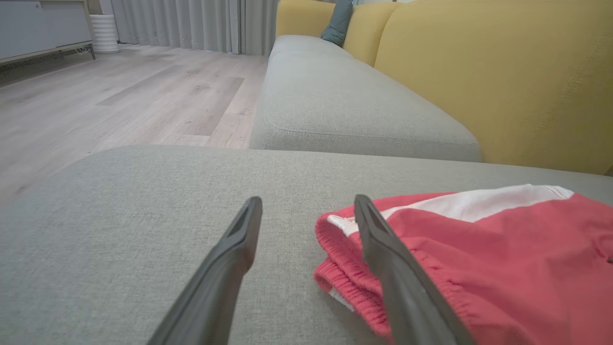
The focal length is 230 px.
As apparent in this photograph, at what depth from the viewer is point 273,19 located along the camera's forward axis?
306.8 centimetres

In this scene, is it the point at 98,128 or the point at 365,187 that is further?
the point at 98,128

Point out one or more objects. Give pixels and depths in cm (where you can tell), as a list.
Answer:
- grey sofa seat (335, 110): 54.3 cm
- low cabinet (39, 24)

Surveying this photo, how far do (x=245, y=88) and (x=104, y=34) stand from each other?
72.50 inches

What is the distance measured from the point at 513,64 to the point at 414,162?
0.457 m

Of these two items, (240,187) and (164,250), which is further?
(240,187)

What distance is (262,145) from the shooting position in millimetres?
512

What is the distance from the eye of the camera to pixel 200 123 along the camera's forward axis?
1.242 meters

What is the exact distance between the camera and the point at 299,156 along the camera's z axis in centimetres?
33.3

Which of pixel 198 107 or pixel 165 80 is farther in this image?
pixel 165 80

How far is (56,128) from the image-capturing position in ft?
3.404

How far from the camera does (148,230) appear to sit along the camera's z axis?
19.0cm

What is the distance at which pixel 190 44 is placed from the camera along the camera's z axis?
313.3 centimetres

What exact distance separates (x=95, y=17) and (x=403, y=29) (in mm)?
2942

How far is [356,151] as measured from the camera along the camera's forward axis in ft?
1.664

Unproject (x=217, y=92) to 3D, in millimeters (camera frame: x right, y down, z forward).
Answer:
(-649, -657, 1697)

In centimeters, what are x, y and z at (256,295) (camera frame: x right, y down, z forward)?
(-3.3, 7.4, 15.2)

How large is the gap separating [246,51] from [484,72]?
332.5 centimetres
